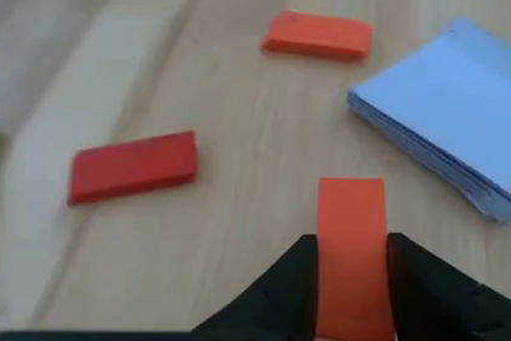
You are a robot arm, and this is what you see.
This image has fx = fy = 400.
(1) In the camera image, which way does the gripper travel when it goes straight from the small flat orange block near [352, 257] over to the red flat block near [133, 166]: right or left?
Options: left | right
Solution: left
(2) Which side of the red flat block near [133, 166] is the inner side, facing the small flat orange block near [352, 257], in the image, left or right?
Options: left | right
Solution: right
